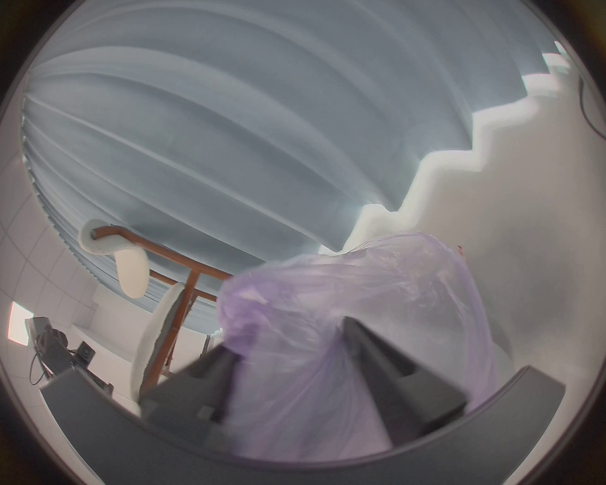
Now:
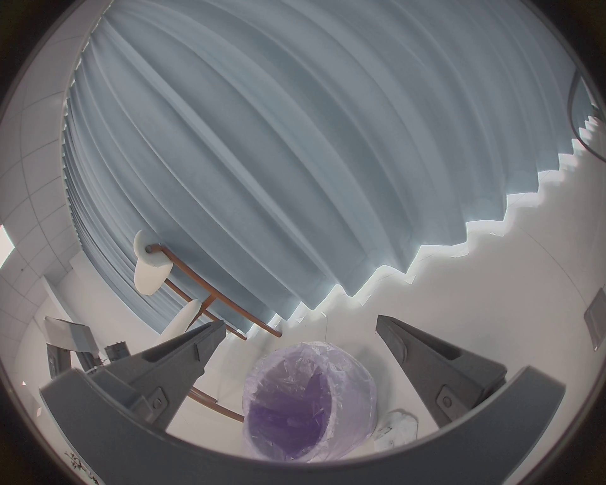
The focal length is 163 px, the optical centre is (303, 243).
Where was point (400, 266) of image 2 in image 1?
[461, 142]
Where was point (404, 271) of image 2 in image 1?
[469, 147]
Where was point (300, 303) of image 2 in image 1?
[320, 247]
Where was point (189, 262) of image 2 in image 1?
[164, 241]
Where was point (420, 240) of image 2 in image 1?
[471, 103]
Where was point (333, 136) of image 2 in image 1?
out of view
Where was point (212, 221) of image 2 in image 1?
[166, 171]
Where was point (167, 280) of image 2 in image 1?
[152, 273]
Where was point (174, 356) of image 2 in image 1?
on the gripper
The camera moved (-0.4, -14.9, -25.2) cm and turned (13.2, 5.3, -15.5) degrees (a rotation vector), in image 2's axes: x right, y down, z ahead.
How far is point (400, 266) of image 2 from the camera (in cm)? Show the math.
Same point in image 1: (461, 142)
Lens distortion: too large to triangulate
Estimated depth ≈ 53.6 cm
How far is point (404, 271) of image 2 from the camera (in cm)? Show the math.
Same point in image 1: (469, 147)
Lens distortion: too large to triangulate
Estimated depth ≈ 53.5 cm
